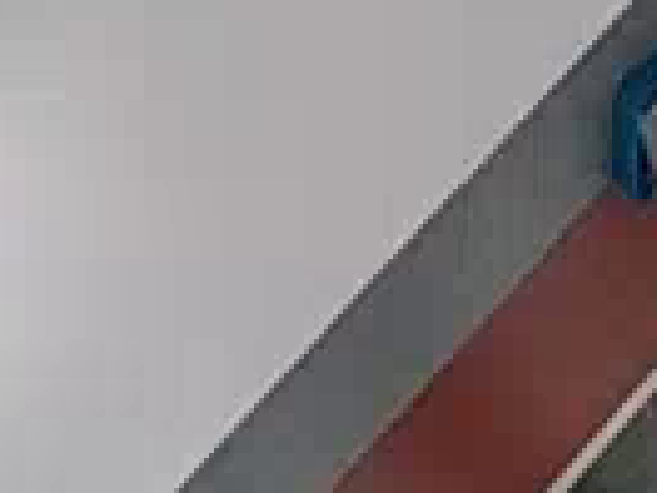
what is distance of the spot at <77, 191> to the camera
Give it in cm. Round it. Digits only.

44

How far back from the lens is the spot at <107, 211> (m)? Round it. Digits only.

0.46

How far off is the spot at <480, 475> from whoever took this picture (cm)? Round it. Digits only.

268

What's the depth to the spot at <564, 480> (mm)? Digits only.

3012

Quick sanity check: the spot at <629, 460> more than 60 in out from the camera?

Yes.

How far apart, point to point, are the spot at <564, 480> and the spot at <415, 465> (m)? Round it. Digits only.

0.72

